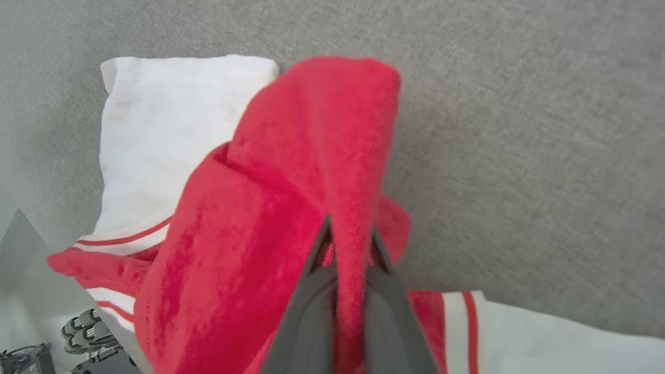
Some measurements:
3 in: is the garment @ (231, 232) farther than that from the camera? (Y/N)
Y
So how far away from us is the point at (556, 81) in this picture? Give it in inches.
about 5.5 in
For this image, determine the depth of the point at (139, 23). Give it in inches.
about 9.5 in
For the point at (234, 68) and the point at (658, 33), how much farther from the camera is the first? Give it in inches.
about 2.7 in
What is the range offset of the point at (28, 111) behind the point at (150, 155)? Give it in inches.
about 3.0 in
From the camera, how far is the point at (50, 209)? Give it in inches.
about 10.5 in
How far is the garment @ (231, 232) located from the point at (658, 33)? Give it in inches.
about 7.3 in
